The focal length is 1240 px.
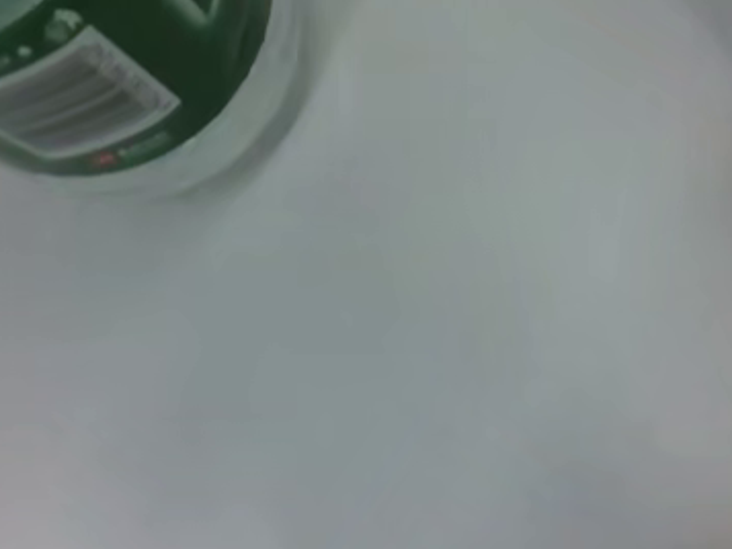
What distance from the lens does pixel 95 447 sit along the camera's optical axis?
20.8cm

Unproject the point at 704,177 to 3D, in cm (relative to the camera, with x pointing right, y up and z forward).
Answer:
(5.4, 1.6, 19.7)

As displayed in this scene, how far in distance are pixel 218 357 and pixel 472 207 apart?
0.159 ft

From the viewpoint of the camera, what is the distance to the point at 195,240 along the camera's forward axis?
211 mm

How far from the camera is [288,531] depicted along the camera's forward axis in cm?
20.0

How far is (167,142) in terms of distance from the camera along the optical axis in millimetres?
179

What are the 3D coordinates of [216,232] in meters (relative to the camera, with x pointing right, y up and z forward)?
(-0.025, 0.007, 0.210)

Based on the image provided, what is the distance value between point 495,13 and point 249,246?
0.057 metres

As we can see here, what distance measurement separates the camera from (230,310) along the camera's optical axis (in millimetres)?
208

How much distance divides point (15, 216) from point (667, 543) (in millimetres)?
121

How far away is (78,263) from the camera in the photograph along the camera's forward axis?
0.702 ft

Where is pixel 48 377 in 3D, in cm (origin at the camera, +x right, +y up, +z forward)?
(-5.3, -1.7, 21.2)

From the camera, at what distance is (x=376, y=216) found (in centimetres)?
20.6

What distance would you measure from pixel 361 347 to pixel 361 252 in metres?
0.016

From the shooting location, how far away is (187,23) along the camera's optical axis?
0.160m

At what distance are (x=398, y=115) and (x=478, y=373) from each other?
4.5 cm

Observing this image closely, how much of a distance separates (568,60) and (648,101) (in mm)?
15

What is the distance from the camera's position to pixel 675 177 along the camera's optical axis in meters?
0.198
